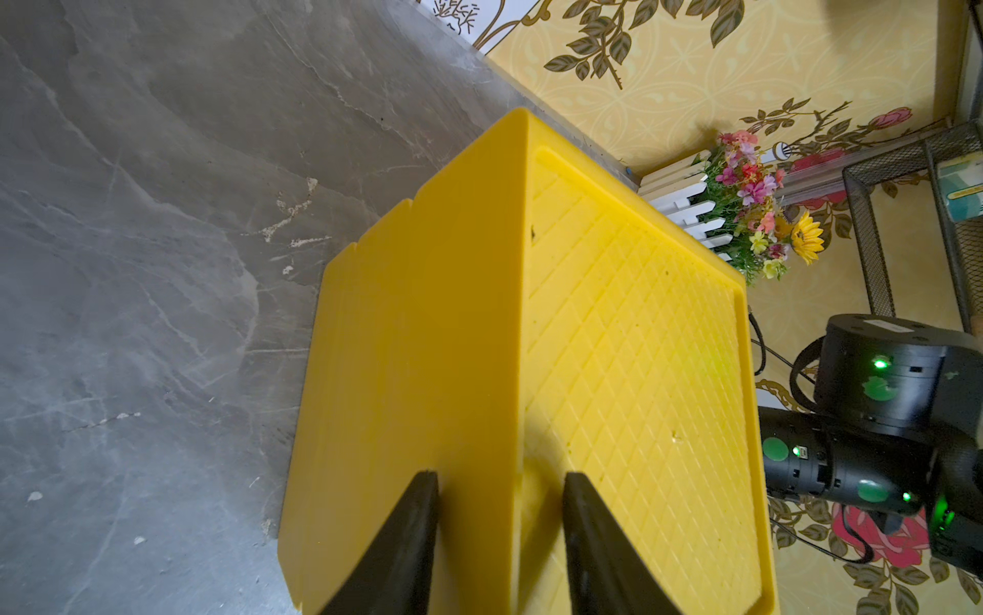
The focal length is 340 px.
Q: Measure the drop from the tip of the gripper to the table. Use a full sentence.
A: To bring its tips level with the table, the hand must descend 20.4 cm.
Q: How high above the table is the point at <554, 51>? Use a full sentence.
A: Measured up from the table, the point at <554, 51> is at 4.4 cm.
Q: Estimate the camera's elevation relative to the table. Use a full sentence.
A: The lens's height over the table is 28.4 cm.
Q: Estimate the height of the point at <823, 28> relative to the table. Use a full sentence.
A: The point at <823, 28> is 26.4 cm above the table.
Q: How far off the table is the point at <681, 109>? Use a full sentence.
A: The point at <681, 109> is 10.9 cm above the table.
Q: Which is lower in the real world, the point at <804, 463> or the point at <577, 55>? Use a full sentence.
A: The one that's lower is the point at <577, 55>.
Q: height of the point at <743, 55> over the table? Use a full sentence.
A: The point at <743, 55> is 19.5 cm above the table.
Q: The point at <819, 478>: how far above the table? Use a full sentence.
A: The point at <819, 478> is 23.2 cm above the table.
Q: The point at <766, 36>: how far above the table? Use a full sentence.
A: Relative to the table, the height of the point at <766, 36> is 21.9 cm.
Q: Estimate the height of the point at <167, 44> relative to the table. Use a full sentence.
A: The point at <167, 44> is 0.0 cm above the table.
